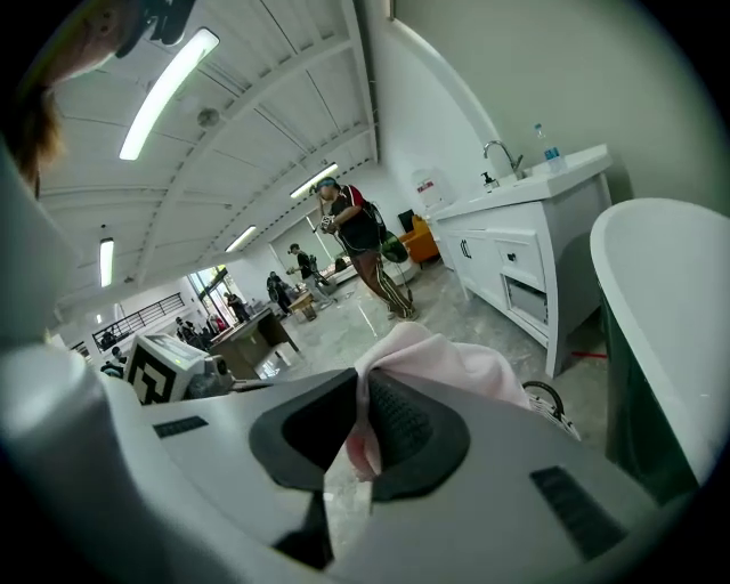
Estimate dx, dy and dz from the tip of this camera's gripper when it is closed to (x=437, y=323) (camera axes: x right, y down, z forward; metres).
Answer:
(0.587, 0.247, 1.199)

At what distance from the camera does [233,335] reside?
1.478 meters

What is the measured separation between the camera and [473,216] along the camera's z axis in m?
0.682

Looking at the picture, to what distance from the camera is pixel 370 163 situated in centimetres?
387.7

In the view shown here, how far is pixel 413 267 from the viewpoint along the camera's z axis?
2.580 m

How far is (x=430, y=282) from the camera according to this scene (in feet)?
6.857

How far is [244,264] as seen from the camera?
4619 millimetres

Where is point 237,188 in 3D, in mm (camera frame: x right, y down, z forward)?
(-2251, -1720, 2391)

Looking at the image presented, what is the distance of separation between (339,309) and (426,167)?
258.0 centimetres

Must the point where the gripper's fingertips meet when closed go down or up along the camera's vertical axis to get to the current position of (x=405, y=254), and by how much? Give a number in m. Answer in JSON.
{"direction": "up", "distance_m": 0.388}

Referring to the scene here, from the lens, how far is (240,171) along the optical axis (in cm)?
204.5

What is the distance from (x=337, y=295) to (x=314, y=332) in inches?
61.73

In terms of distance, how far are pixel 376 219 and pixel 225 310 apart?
17.473 feet

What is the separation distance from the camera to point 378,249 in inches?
61.98

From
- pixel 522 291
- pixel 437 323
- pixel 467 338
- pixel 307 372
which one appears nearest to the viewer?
pixel 522 291

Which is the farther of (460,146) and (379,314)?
(379,314)

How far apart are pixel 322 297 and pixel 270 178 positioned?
2.693m

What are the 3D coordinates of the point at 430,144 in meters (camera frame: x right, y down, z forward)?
(0.674, -1.464, 1.416)

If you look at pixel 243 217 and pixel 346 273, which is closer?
pixel 243 217

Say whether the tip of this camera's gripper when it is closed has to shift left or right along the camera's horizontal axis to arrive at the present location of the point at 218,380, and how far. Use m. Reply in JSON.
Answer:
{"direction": "left", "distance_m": 0.152}

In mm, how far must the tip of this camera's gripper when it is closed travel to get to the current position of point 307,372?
1845

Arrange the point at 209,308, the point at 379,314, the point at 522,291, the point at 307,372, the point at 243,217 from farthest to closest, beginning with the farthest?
the point at 209,308 > the point at 243,217 > the point at 379,314 > the point at 307,372 > the point at 522,291

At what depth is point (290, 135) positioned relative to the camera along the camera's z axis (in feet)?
6.460

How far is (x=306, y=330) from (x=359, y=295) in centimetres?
115.9

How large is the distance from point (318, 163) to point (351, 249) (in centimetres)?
268.9

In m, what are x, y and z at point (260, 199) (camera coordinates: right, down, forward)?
(-2.205, -1.836, 3.080)

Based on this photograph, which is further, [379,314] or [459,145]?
[379,314]
